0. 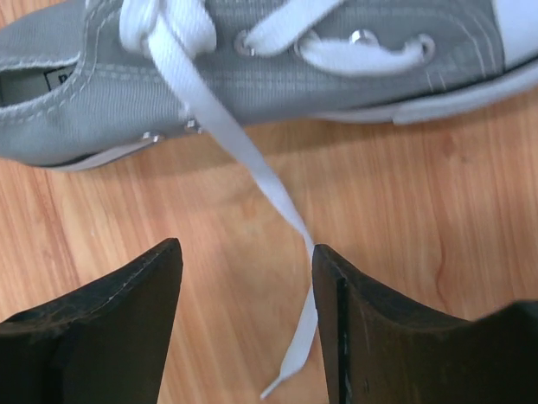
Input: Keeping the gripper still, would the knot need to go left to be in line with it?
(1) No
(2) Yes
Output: (1)
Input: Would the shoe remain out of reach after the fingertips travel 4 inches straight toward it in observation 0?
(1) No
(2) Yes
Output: (1)
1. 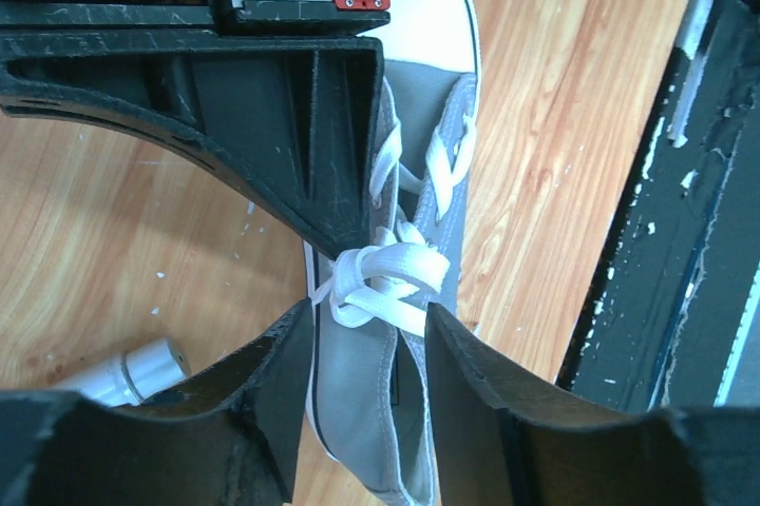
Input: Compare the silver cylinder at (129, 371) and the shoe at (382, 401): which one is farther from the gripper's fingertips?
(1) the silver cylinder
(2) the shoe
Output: (1)
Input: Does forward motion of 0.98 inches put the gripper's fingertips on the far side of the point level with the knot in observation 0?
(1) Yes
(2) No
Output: (1)
